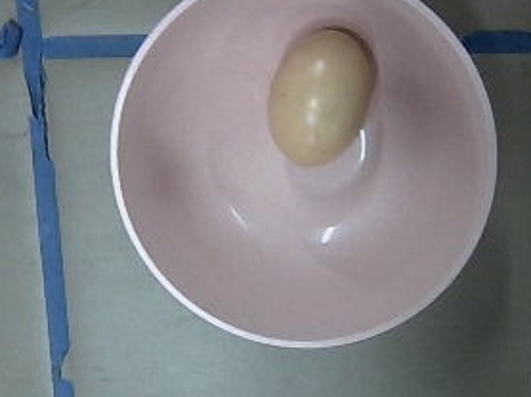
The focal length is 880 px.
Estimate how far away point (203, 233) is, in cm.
36.9
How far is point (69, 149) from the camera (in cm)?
39.8
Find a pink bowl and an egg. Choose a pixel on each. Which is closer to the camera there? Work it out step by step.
Pink bowl: pixel (295, 256), depth: about 39.8 cm
Egg: pixel (323, 79), depth: about 35.3 cm
Compare the depths: 35.3 < 39.8
Closer to the camera: egg
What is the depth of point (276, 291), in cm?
38.5
